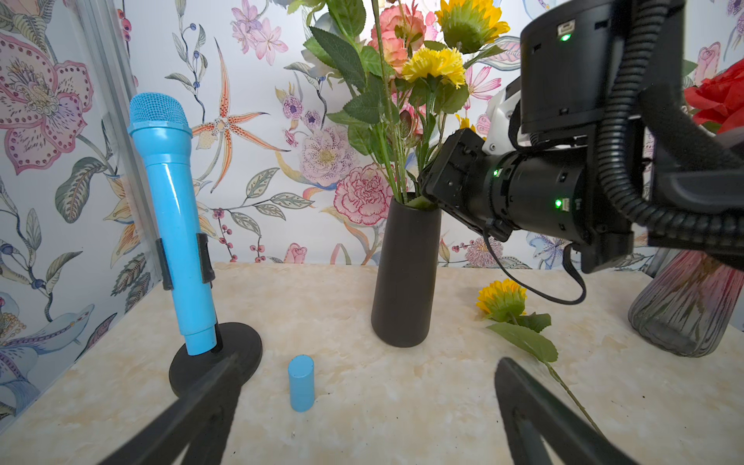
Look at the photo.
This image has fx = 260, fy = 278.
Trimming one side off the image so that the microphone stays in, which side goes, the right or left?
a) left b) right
b)
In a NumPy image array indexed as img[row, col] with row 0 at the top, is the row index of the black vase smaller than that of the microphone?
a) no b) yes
a)
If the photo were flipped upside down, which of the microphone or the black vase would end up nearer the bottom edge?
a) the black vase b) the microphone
b)
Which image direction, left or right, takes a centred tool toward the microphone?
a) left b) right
a)
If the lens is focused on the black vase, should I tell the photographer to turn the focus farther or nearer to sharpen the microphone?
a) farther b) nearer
b)
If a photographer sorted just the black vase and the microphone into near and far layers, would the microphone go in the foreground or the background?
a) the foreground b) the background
a)
